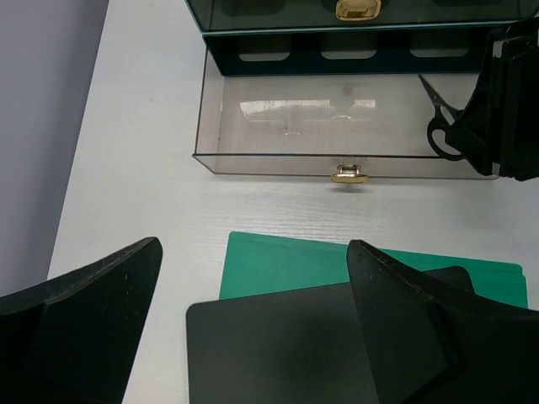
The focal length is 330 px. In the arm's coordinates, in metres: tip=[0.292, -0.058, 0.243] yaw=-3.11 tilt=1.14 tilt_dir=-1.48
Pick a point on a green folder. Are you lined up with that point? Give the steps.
Green folder: pixel (278, 261)
Going straight down, the gripper lands at: (286, 274)
Gap right in the image ≈ -0.010 m
Gap up in the image ≈ 0.014 m
Image right, in the arm's axes = (cos(yaw), sin(yaw)) = (cos(-3.11), sin(-3.11)) = (-1.000, -0.032)
Image up, in the arm's axes = (-sin(yaw), cos(yaw)) = (0.032, -1.000)
Move = gap right × image right + gap up × image up = -0.010 × (-1.000, -0.032) + 0.014 × (0.032, -1.000) = (0.010, -0.014) m
Goal = tip + move = (0.292, -0.058) + (0.010, -0.014) = (0.302, -0.072) m
Distance to move = √(0.010² + (-0.014)²) = 0.017 m
Lined up (within 0.02 m)? 0.017 < 0.02, so yes
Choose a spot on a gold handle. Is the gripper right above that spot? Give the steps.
Gold handle: pixel (348, 175)
Going straight down, the gripper lands at: (286, 274)
Gap right in the image ≈ 0.068 m
Gap up in the image ≈ 0.099 m
Image right, in the arm's axes = (cos(yaw), sin(yaw)) = (cos(-3.11), sin(-3.11)) = (-1.000, -0.032)
Image up, in the arm's axes = (-sin(yaw), cos(yaw)) = (0.032, -1.000)
Move = gap right × image right + gap up × image up = 0.068 × (-1.000, -0.032) + 0.099 × (0.032, -1.000) = (-0.065, -0.101) m
Goal = tip + move = (0.292, -0.058) + (-0.065, -0.101) = (0.227, -0.159) m
Distance to move = √((-0.065)² + (-0.101)²) = 0.120 m
Lined up (within 0.02 m)? 0.120 ≥ 0.02, so no
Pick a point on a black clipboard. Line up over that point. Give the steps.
Black clipboard: pixel (320, 345)
Going straight down, the gripper lands at: (286, 274)
Gap right in the image ≈ 0.036 m
Gap up in the image ≈ -0.073 m
Image right, in the arm's axes = (cos(yaw), sin(yaw)) = (cos(-3.11), sin(-3.11)) = (-1.000, -0.032)
Image up, in the arm's axes = (-sin(yaw), cos(yaw)) = (0.032, -1.000)
Move = gap right × image right + gap up × image up = 0.036 × (-1.000, -0.032) + (-0.073) × (0.032, -1.000) = (-0.038, 0.072) m
Goal = tip + move = (0.292, -0.058) + (-0.038, 0.072) = (0.254, 0.014) m
Distance to move = √((-0.038)² + 0.072²) = 0.081 m
Lined up to begin with (within 0.02 m)? 0.081 ≥ 0.02, so no
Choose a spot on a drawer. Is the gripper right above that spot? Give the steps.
Drawer: pixel (337, 126)
Going straight down, the gripper lands at: (286, 274)
Gap right in the image ≈ 0.064 m
Gap up in the image ≈ 0.176 m
Image right, in the arm's axes = (cos(yaw), sin(yaw)) = (cos(-3.11), sin(-3.11)) = (-1.000, -0.032)
Image up, in the arm's axes = (-sin(yaw), cos(yaw)) = (0.032, -1.000)
Move = gap right × image right + gap up × image up = 0.064 × (-1.000, -0.032) + 0.176 × (0.032, -1.000) = (-0.058, -0.178) m
Goal = tip + move = (0.292, -0.058) + (-0.058, -0.178) = (0.234, -0.236) m
Distance to move = √((-0.058)² + (-0.178)²) = 0.187 m
Lined up (within 0.02 m)? 0.187 ≥ 0.02, so no
